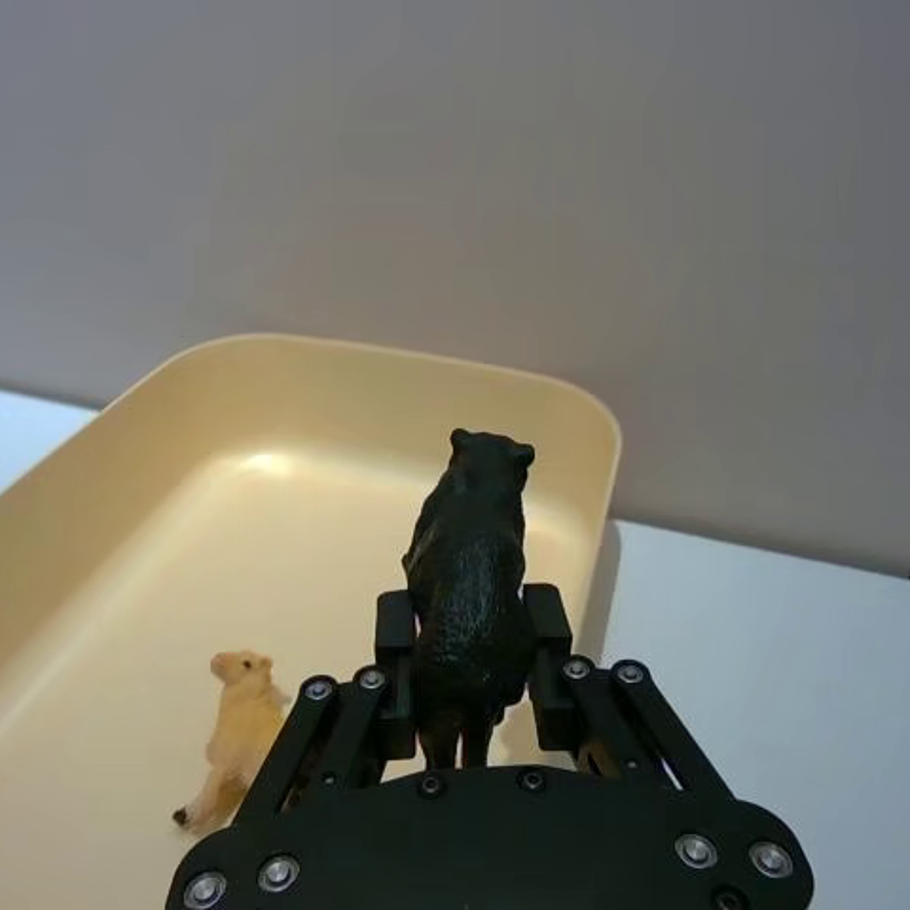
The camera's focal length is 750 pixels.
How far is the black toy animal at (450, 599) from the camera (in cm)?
16.4
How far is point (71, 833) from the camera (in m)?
0.290
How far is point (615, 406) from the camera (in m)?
0.376
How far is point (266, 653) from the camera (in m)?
0.351
